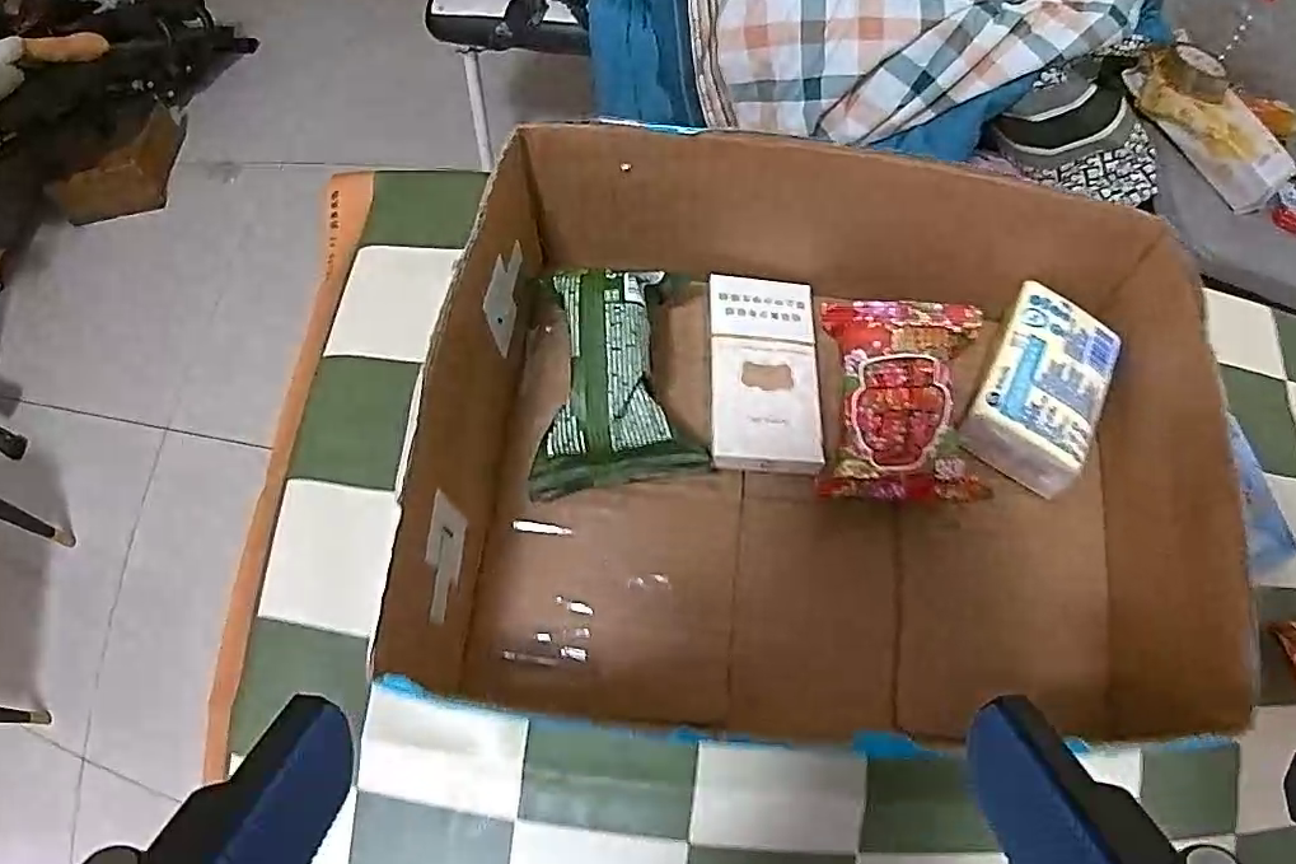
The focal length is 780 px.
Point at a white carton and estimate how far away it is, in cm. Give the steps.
Position in the image: (759, 325)
Opposite edges: (711, 375), (817, 373)
Size in pixels = sqrt((817 - 711)**2 + (375 - 373)**2) = 106 px
Actual size ~ 5.4 cm
Depth = focal length * actual size / size in pixels = 780 * 5.4 / 106 = 39.7 cm
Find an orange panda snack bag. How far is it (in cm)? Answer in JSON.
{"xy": [901, 452], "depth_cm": 35.2}
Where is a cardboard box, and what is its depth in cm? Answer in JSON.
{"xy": [716, 601], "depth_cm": 35.3}
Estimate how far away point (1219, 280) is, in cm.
83.2
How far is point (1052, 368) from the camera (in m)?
0.343
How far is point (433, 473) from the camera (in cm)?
28.9
